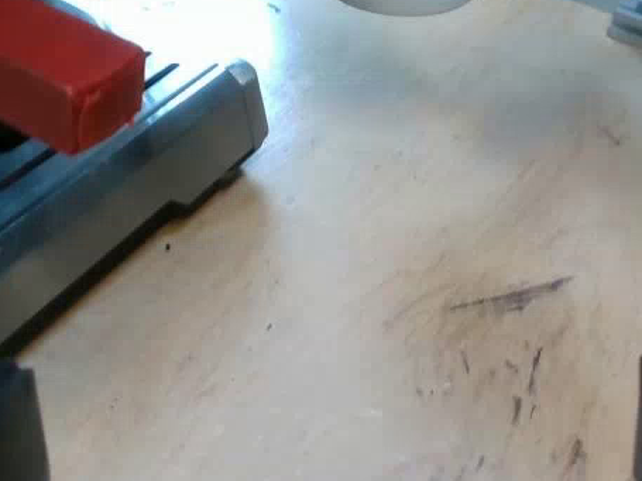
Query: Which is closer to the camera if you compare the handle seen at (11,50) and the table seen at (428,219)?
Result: handle
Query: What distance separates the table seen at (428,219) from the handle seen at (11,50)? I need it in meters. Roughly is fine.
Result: 0.30
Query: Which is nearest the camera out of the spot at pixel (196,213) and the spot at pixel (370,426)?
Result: spot at pixel (370,426)
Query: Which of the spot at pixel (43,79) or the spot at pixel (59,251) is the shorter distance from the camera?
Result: spot at pixel (43,79)
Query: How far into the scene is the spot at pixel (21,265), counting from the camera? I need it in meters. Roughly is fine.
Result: 0.31
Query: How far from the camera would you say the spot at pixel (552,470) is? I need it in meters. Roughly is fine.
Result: 0.33
